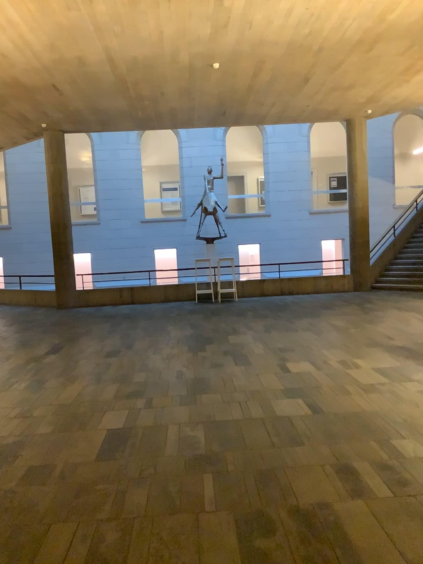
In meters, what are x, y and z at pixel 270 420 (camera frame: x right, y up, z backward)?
(0.51, -1.23, -3.97)

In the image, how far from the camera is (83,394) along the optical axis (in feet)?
16.0

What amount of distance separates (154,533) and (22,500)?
36.6 inches

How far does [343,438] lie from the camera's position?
357 cm

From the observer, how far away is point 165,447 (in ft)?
11.6

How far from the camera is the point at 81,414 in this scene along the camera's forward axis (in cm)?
431

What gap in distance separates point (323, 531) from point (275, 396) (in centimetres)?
212

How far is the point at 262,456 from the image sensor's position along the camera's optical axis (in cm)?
333

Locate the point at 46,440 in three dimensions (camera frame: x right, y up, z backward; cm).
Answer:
(-132, -133, -377)

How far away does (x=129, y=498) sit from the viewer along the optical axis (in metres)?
2.87

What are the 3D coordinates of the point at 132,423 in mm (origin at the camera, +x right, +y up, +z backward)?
(-678, -1274, -4051)

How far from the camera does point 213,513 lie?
2.67 metres

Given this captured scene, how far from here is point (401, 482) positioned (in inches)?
115

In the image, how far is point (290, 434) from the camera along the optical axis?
3.69m
